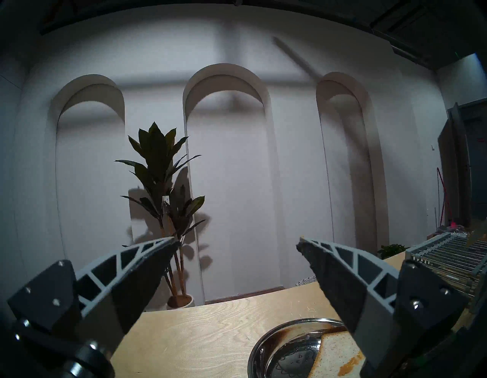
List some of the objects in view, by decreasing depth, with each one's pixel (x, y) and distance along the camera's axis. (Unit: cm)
- potted green plant: [386, 251], 172.3 cm
- potted green plant: [174, 213], 136.4 cm
- round metal bowl: [291, 349], 26.4 cm

